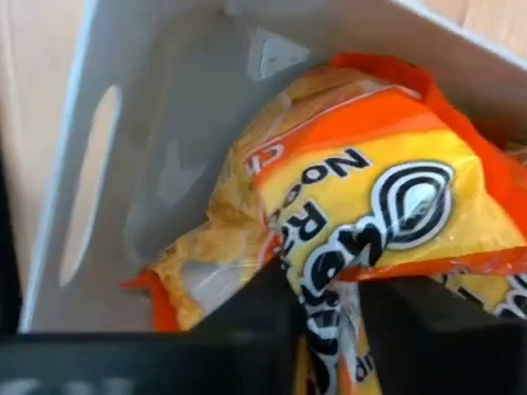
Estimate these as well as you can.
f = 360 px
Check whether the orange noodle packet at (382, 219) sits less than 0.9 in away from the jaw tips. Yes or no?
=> No.
